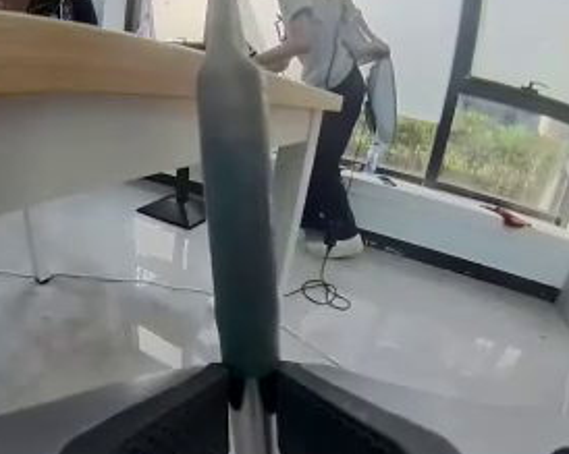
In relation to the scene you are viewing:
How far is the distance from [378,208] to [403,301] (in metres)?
0.56

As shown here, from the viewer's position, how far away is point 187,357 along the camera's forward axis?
0.79m

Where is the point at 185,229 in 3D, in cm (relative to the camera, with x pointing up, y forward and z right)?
(-1.2, 151.4, -49.3)

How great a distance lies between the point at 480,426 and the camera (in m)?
0.74

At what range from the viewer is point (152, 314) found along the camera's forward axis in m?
0.91

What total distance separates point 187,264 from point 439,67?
1694 mm

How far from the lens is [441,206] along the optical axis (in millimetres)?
1569

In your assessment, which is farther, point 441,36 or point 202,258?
point 441,36

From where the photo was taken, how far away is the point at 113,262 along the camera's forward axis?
1.11 meters

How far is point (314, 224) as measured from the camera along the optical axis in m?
1.64

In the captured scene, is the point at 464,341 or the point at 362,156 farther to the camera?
the point at 362,156

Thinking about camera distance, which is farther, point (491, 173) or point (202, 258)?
point (491, 173)

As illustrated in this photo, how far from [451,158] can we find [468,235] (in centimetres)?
47.6

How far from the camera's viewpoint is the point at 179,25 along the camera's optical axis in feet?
6.62

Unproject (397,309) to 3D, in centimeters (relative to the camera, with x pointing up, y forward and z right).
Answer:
(-33.2, 122.5, 45.8)

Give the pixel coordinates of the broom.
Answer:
[241,168]

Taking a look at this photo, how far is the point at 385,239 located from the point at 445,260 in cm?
35.0

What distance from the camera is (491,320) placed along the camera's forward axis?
127.2 centimetres
